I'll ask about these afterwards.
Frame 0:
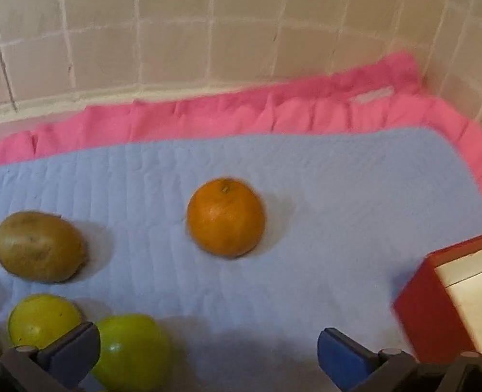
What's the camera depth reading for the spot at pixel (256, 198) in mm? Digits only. 257
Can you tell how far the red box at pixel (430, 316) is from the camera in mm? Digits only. 202
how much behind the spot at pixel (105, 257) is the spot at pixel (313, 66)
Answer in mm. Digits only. 155
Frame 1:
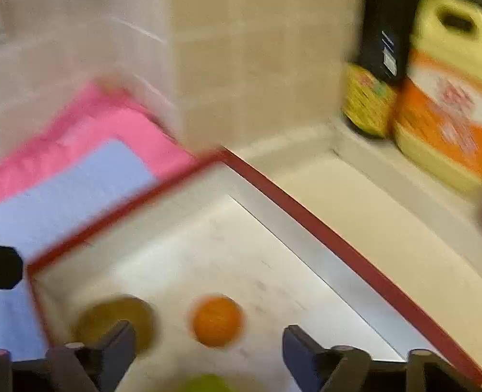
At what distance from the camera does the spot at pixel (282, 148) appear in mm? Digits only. 485
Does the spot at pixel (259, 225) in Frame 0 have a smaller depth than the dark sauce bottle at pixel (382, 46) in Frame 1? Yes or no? yes
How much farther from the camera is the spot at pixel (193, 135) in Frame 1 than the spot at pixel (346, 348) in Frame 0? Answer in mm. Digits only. 305
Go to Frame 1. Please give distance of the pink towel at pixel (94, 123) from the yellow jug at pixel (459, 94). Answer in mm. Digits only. 469
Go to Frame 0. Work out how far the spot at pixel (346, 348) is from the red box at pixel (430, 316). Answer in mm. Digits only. 137
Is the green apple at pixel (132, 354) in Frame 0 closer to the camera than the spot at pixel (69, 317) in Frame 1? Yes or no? yes
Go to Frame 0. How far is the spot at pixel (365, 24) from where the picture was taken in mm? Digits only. 373
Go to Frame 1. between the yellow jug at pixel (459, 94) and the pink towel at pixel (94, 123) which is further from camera pink towel
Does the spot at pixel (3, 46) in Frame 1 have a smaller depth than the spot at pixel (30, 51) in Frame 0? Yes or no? no
